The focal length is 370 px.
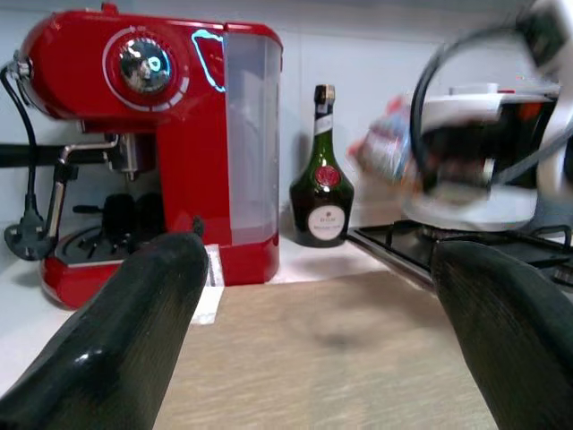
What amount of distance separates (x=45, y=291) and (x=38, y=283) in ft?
0.102

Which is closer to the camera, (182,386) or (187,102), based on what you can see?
(182,386)

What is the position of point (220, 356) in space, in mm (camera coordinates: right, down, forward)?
(-53, 108, 282)

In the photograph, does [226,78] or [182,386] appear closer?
[182,386]

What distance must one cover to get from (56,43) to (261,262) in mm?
282

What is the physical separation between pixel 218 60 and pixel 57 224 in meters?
0.226

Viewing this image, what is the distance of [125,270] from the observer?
0.071 m

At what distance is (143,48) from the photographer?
1.068 ft

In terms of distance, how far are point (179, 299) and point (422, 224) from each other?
50.6 centimetres

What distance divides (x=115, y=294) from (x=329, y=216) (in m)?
0.484

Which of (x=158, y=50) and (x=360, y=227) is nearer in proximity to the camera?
(x=158, y=50)

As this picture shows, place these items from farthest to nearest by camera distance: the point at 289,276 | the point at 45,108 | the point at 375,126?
the point at 289,276, the point at 45,108, the point at 375,126

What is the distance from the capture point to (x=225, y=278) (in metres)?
0.402

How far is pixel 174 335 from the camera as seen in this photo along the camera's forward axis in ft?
0.257

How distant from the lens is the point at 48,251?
1.243 feet

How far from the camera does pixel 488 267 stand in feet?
0.253

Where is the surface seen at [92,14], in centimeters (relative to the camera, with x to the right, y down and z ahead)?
(-17.1, -17.7, 31.6)

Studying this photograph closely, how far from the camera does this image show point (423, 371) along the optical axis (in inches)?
10.27

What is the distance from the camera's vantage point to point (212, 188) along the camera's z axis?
1.239 ft

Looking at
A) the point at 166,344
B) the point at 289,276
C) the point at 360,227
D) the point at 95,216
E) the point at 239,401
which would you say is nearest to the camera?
the point at 166,344

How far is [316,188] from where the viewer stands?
53.7 cm

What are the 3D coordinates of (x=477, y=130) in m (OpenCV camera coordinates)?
(0.124, -0.057, 0.239)

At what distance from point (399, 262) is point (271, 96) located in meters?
0.259
